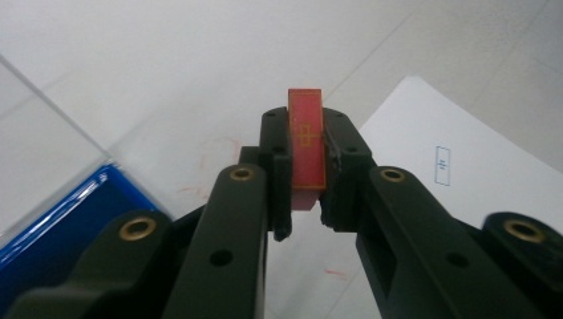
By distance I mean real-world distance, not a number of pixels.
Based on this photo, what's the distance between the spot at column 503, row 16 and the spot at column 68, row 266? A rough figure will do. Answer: 0.41 metres.
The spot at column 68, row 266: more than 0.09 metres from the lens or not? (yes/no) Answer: Yes.
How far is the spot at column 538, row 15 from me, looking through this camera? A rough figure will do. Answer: 0.28 metres.
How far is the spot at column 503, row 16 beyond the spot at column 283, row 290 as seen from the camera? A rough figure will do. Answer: 0.11 metres.
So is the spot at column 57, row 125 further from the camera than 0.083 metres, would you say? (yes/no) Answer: Yes.
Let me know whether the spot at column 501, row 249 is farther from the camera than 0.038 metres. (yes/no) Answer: Yes.
